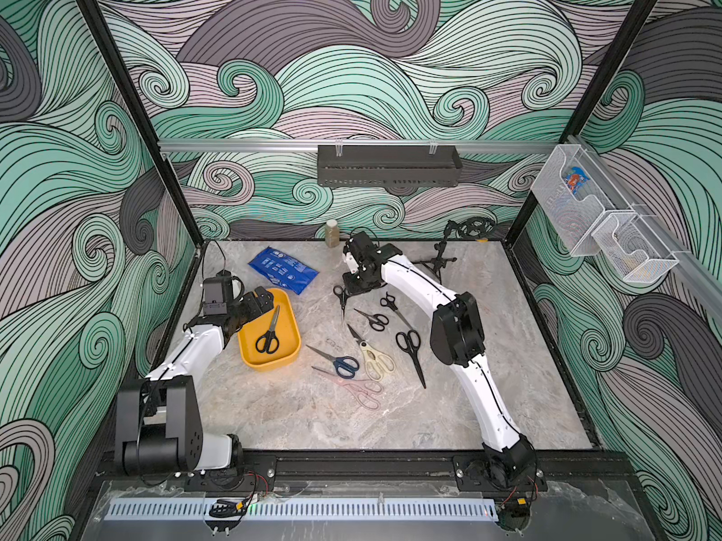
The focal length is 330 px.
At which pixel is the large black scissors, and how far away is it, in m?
(409, 342), 0.968 m
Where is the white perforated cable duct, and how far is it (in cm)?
(118, 509), 70.6 cm
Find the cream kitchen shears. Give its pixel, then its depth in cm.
(376, 362), 92.0 cm
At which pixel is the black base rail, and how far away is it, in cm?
(574, 471), 75.9 cm
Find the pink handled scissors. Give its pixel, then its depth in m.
(365, 391), 0.871 m
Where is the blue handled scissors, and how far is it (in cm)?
(345, 366), 91.1 cm
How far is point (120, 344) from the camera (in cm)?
84.1
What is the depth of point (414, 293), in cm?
69.0
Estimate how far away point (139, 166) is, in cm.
92.2
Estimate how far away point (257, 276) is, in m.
1.131
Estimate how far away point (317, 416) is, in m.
0.832
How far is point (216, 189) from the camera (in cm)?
111.0
